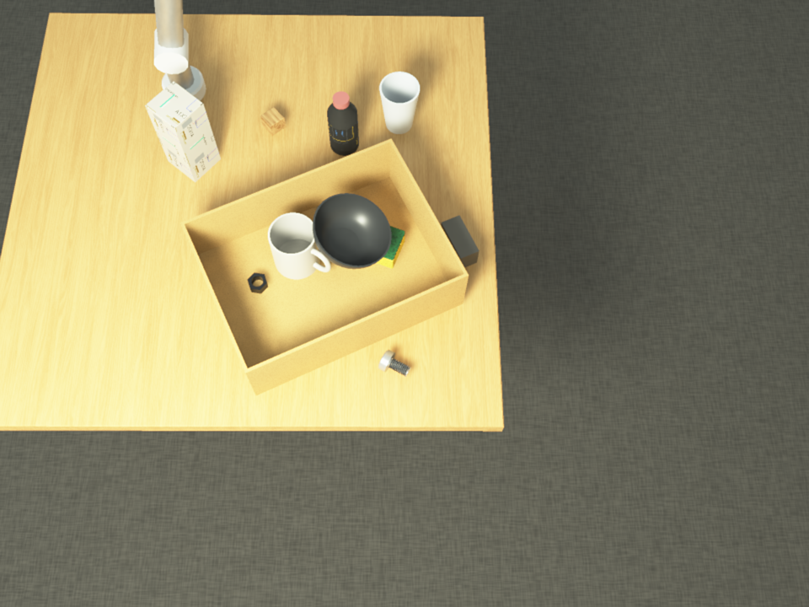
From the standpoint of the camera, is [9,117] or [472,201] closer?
[472,201]

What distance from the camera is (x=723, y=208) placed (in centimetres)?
272.7

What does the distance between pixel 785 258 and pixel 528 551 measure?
3.921ft

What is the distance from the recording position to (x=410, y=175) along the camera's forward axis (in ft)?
5.084

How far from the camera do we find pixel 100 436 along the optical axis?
94.88 inches

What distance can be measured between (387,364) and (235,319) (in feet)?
0.944

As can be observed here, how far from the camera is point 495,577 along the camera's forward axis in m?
2.279

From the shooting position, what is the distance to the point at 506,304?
2.586m

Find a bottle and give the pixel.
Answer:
[343, 125]

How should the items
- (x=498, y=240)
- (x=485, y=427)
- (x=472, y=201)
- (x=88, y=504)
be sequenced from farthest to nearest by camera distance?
(x=498, y=240) > (x=88, y=504) > (x=472, y=201) > (x=485, y=427)

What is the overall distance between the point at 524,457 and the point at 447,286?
3.502 ft

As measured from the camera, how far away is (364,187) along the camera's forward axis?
167.4 centimetres

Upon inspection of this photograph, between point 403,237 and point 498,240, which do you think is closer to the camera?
point 403,237

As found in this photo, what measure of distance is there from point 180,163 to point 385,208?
391 mm

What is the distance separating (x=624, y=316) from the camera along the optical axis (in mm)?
2577

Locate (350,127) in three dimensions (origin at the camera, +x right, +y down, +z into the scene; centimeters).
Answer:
(-9.9, -32.5, 162.8)

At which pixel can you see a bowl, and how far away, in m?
[351,231], 1.568 m

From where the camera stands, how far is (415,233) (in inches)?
64.40

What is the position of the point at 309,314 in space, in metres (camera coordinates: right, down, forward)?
(-0.169, 0.019, 1.568)
